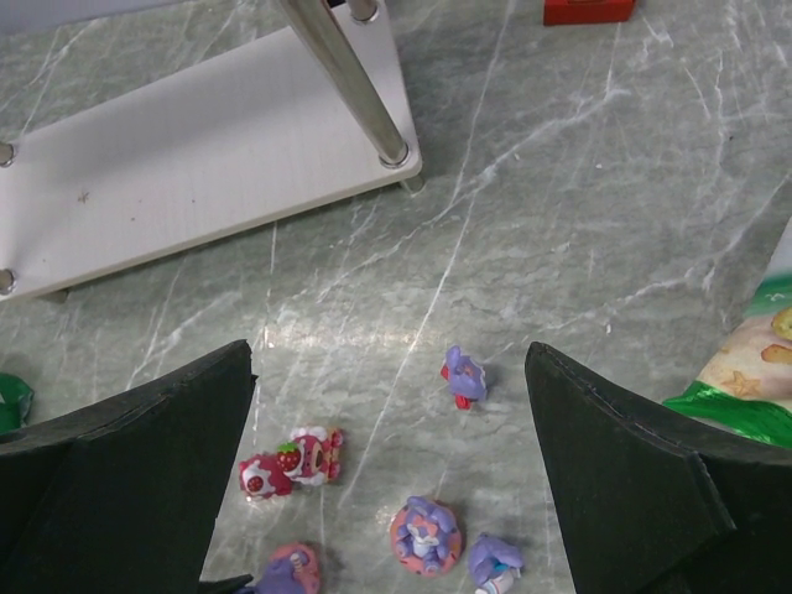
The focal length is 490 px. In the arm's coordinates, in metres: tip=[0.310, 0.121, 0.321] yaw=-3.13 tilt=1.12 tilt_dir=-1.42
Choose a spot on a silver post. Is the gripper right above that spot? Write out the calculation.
Silver post: at (309, 30)
Where the gripper would land: (500, 387)
Offset right in the picture ≈ -0.071 m
Offset up in the picture ≈ 0.191 m
Picture right, in the arm's axes = (cos(yaw), sin(yaw)) = (cos(-3.13), sin(-3.13)) = (-1.000, -0.012)
Picture up, in the arm's axes = (-sin(yaw), cos(yaw)) = (0.012, -1.000)
Move = offset right × picture right + offset up × picture up = -0.071 × (-1.000, -0.012) + 0.191 × (0.012, -1.000) = (0.073, -0.190) m
New position = tip + move = (0.310, 0.121) + (0.073, -0.190) = (0.383, -0.069) m
Length of the move = √(0.073² + (-0.190)²) = 0.204 m
Lined up (within 0.02 m)? 0.204 ≥ 0.02, so no
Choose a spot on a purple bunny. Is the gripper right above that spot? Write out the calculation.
Purple bunny: at (463, 374)
Where the gripper would land: (500, 387)
Offset right in the picture ≈ -0.023 m
Offset up in the picture ≈ 0.009 m
Picture right, in the arm's axes = (cos(yaw), sin(yaw)) = (cos(-3.13), sin(-3.13)) = (-1.000, -0.012)
Picture up, in the arm's axes = (-sin(yaw), cos(yaw)) = (0.012, -1.000)
Move = offset right × picture right + offset up × picture up = -0.023 × (-1.000, -0.012) + 0.009 × (0.012, -1.000) = (0.023, -0.009) m
New position = tip + move = (0.310, 0.121) + (0.023, -0.009) = (0.333, 0.112) m
Length of the move = √(0.023² + (-0.009)²) = 0.025 m
Lined up (within 0.02 m)? 0.025 ≥ 0.02, so no
